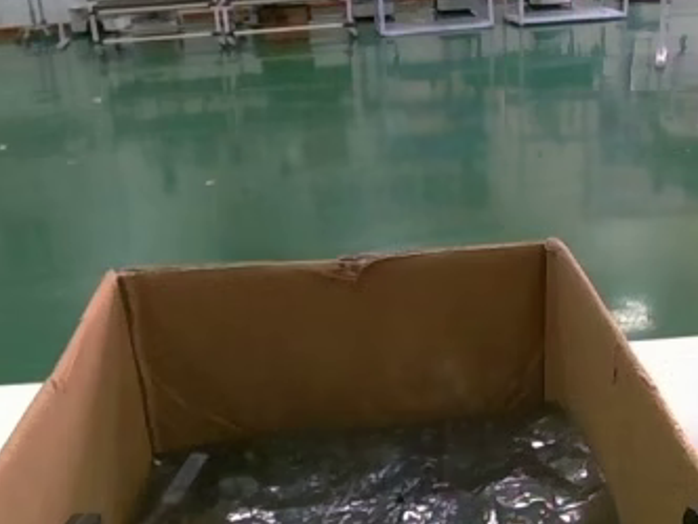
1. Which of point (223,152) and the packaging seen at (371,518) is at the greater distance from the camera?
Point (223,152).
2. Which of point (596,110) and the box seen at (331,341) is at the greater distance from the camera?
Point (596,110).
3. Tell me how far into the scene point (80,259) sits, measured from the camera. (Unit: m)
About 2.860 m.
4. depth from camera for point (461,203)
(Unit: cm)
About 307.3 cm.
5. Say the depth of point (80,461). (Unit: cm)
About 37.9 cm.
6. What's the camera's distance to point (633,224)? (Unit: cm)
About 280.6 cm.
